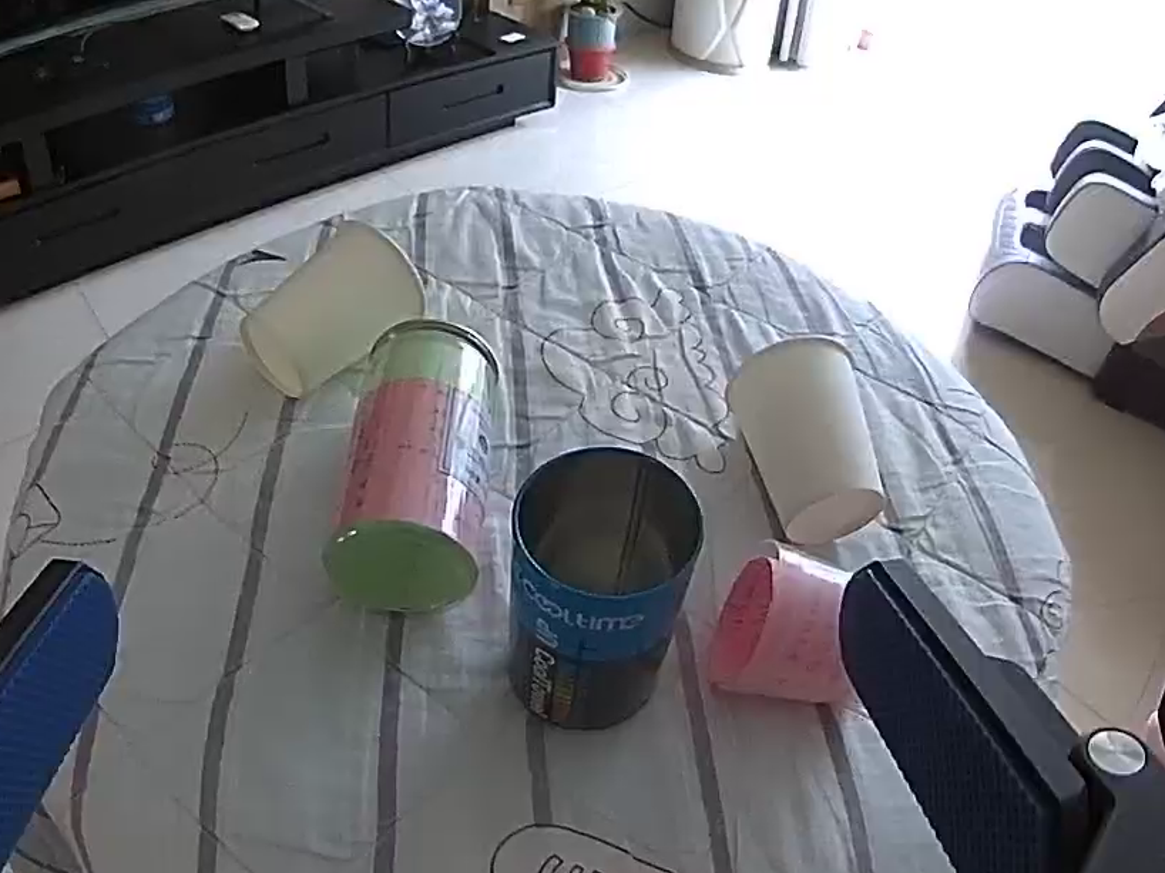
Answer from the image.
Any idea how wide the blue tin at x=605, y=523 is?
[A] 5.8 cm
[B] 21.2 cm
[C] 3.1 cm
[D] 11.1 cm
A

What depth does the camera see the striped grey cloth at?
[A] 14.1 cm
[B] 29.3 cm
B

